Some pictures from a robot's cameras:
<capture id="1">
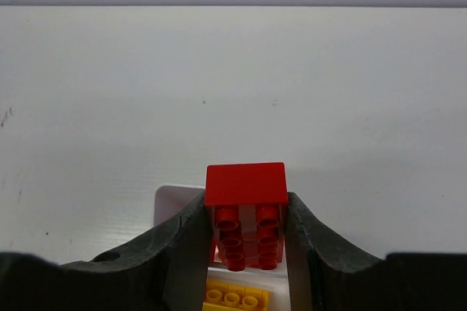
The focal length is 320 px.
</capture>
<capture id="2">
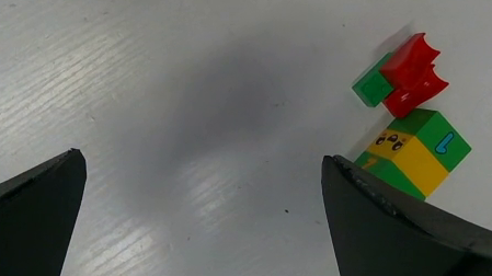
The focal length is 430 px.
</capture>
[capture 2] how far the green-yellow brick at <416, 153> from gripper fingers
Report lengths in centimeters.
14.4
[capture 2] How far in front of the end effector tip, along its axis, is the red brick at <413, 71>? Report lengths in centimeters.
9.1
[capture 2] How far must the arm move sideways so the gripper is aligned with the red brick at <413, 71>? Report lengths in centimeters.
right 11.5
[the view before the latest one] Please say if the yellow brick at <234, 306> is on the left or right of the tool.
left
